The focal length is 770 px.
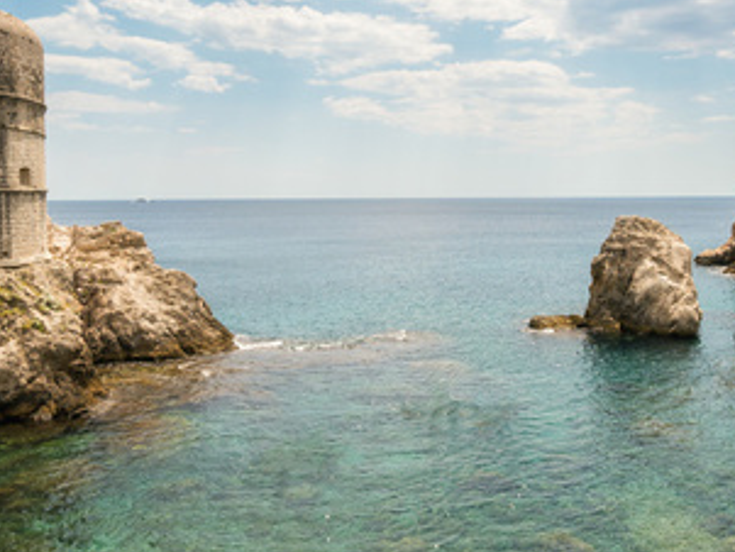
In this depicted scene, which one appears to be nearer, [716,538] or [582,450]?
[716,538]

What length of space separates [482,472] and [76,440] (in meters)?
10.6

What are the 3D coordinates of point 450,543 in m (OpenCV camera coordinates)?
(1.65, 5.08, 15.12)

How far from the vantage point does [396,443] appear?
21.4 meters

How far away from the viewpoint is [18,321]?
23.1m

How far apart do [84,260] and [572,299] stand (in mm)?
31948

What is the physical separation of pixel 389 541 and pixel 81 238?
2311cm

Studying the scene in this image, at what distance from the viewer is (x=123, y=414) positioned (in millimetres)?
23531

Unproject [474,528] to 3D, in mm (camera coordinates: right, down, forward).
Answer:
(2211, 5025, 15777)

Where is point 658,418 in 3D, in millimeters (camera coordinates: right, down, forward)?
(8688, 4193, 22728)

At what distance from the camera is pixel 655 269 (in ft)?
113

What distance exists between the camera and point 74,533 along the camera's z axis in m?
15.8

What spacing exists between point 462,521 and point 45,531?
825cm

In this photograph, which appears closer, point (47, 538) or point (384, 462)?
point (47, 538)

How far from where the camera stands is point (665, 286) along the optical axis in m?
34.1

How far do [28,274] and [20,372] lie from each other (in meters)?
3.91

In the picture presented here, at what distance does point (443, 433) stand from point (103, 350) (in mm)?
14372

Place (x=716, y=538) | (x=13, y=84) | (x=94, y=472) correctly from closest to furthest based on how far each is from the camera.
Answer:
(x=716, y=538)
(x=94, y=472)
(x=13, y=84)

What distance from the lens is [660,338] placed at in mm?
33697

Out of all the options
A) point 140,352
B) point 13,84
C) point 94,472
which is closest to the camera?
point 94,472

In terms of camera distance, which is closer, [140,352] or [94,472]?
[94,472]

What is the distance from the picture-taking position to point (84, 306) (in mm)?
30192

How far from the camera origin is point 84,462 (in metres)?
19.5
